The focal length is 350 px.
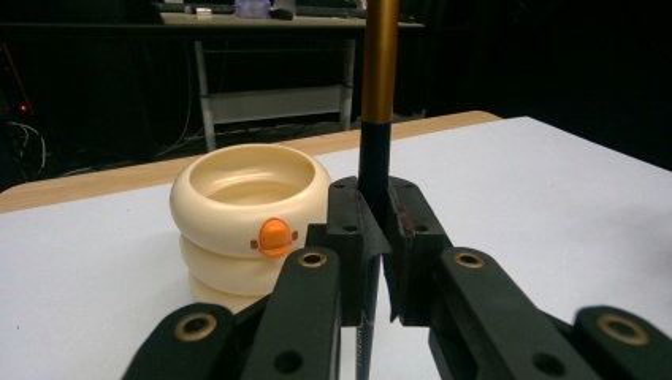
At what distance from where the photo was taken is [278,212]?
0.188 m

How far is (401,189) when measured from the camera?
0.089 m

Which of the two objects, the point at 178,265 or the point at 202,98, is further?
the point at 202,98

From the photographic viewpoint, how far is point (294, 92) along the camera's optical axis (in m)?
1.746

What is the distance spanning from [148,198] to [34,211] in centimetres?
9.8

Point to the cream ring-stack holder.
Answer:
[249,217]

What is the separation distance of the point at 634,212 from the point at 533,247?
0.551 feet

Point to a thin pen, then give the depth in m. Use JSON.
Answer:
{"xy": [379, 87], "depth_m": 0.076}

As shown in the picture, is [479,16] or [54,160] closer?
[479,16]

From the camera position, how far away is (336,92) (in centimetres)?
186.1

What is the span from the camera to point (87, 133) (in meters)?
1.451

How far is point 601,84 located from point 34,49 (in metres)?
2.048

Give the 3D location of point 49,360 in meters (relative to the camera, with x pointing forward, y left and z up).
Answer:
(0.206, 0.172, -0.102)

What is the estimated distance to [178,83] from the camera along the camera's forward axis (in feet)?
4.900

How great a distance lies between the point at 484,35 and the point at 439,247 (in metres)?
1.556

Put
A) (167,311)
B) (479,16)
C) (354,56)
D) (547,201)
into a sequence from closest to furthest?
(167,311) < (547,201) < (479,16) < (354,56)

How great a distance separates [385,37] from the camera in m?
0.073

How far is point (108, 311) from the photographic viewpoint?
0.781 feet

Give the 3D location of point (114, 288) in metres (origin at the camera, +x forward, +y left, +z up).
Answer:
(0.254, 0.165, -0.073)
